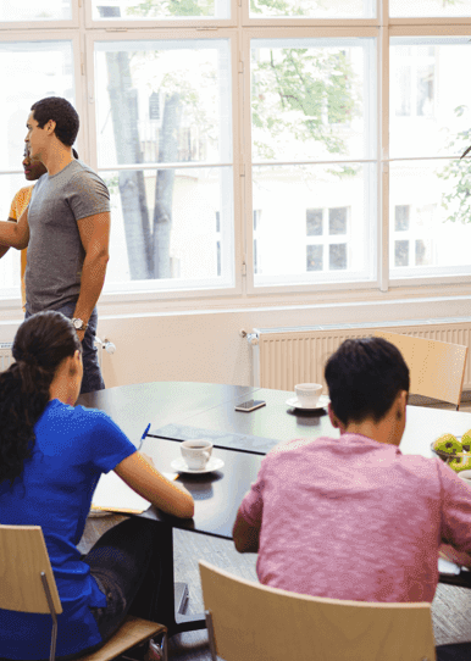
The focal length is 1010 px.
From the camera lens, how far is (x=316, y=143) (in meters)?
5.66

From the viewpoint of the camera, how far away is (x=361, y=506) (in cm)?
174

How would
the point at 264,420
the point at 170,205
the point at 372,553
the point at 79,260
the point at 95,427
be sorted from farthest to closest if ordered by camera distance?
the point at 170,205 > the point at 79,260 > the point at 264,420 > the point at 95,427 > the point at 372,553

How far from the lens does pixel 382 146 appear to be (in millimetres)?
5633

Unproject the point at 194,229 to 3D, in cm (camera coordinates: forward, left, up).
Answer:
(558, 23, 55)

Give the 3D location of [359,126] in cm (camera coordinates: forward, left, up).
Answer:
(572, -69, 114)

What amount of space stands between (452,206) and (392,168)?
0.44 m

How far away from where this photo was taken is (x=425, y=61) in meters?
5.78

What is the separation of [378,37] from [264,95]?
70 cm

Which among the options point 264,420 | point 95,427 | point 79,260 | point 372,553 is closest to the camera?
point 372,553

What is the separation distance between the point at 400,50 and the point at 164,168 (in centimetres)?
149

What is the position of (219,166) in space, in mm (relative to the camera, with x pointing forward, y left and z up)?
(5512, 91, 888)

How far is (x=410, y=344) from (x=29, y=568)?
1.99 m

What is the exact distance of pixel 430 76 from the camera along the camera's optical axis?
19.0ft

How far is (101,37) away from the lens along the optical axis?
5227 mm

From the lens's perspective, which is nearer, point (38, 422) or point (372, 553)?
point (372, 553)

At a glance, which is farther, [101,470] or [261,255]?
[261,255]

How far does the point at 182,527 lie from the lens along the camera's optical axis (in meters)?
2.21

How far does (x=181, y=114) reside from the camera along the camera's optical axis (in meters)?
5.45

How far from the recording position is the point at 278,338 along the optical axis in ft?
17.7

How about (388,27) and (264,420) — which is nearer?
(264,420)

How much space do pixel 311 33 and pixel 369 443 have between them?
4076mm

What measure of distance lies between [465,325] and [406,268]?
0.50 m
